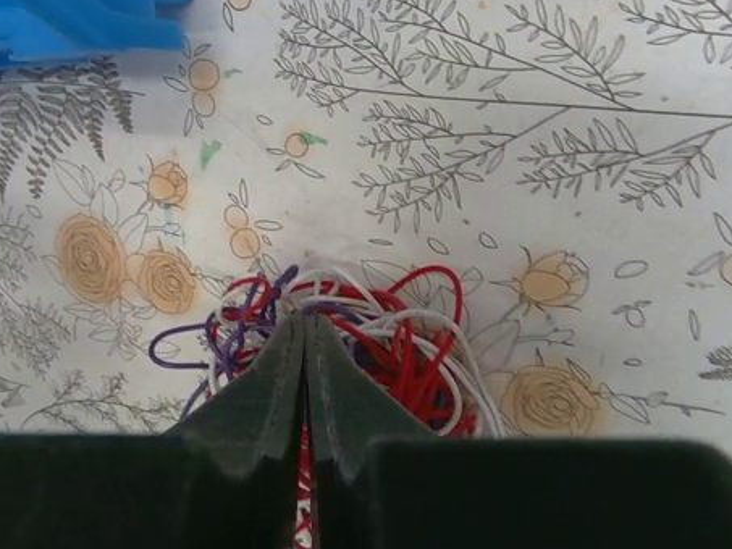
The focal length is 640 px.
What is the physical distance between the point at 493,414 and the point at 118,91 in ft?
0.578

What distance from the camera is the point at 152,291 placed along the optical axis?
0.251 meters

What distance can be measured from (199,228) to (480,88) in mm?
114

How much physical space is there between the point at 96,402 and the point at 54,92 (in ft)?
0.453

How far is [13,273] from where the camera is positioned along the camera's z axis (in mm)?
281

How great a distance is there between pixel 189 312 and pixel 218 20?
0.110 meters

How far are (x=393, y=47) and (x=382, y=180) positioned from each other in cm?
4.0

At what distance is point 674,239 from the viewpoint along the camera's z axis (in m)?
0.175

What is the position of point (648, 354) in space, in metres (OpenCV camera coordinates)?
(0.079, 0.022, 0.186)

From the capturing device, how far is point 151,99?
226mm

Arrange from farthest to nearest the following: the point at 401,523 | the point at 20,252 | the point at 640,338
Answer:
the point at 20,252
the point at 640,338
the point at 401,523

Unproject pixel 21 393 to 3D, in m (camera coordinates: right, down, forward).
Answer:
(-0.171, 0.059, 0.302)

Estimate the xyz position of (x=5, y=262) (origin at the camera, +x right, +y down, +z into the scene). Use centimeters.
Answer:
(-16.8, -0.5, 28.2)

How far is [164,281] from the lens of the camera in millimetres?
247

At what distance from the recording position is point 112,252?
0.254 metres

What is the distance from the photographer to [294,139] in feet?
0.686

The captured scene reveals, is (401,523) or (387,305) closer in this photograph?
(401,523)

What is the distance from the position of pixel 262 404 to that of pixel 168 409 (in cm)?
19.1

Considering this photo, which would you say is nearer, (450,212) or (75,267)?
(450,212)

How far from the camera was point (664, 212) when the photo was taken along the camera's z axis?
0.175 metres

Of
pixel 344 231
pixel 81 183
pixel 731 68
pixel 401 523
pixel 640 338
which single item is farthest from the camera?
pixel 81 183

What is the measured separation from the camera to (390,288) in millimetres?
209

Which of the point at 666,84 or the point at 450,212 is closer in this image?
the point at 666,84
